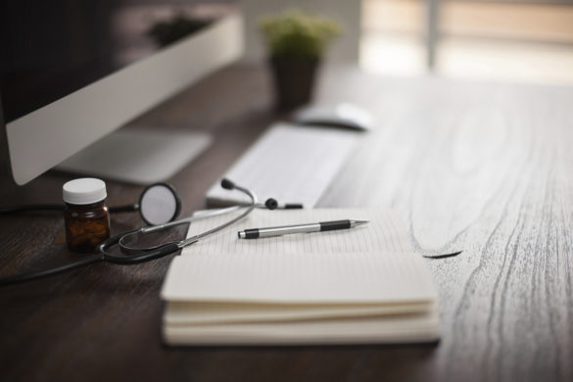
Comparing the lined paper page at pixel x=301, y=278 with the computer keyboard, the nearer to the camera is the lined paper page.
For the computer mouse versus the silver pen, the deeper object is the computer mouse.
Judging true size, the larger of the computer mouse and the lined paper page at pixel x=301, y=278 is the lined paper page.
